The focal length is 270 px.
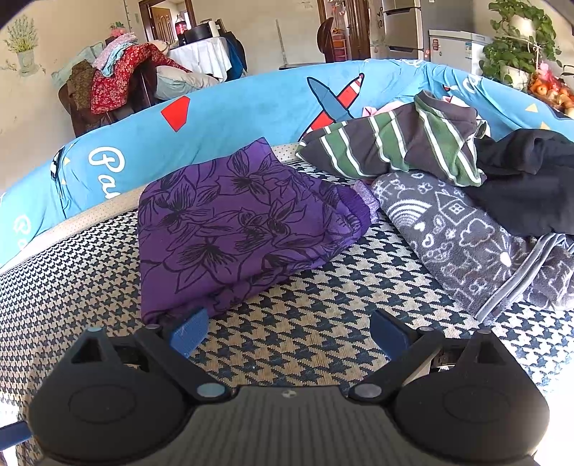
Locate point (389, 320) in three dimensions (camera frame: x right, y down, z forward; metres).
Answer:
(0.043, 0.031, 0.107)

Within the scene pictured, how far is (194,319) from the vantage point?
11.2cm

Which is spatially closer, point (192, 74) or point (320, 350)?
point (320, 350)

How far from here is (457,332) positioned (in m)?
0.203

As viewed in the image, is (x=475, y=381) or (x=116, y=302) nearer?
(x=475, y=381)

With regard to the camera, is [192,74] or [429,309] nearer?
[429,309]

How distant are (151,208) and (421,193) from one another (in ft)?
1.145

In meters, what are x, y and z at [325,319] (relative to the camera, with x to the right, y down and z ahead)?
(0.035, 0.067, 0.246)

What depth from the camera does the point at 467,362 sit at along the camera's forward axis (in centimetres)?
6.2

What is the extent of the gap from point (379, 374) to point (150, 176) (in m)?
0.522

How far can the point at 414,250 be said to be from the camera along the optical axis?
10.27 inches

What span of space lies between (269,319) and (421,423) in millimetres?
224

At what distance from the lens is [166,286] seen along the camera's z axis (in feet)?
0.777

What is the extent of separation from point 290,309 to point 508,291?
0.703 feet

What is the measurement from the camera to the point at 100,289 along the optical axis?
323mm

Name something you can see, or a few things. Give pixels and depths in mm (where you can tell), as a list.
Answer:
- folded purple floral garment (233,222): 311 mm
- soft black garment (531,179)
- fleecy grey patterned blanket (462,237): 230 mm

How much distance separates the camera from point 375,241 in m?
0.305

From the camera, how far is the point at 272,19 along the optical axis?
2693 mm
